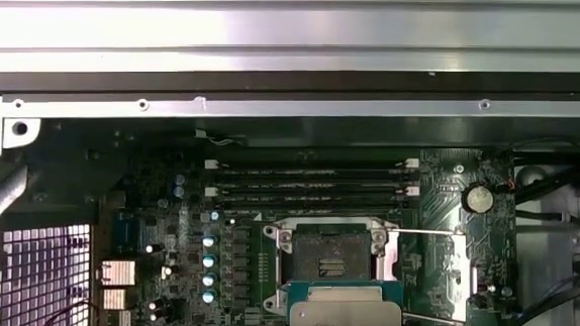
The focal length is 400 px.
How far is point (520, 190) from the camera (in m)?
0.321
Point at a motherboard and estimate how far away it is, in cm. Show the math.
Position in the image: (218, 226)
Opposite edges: (103, 260), (516, 269)
Size in the image = sqrt((516 - 103)**2 + (269 - 260)**2) = 413 px
Physical size ~ 30.1 cm
Distance from the camera = focal length * physical size / size in the image = 400 * 30.1 / 413 = 29.2 cm
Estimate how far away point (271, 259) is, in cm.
30.5
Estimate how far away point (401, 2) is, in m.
0.337
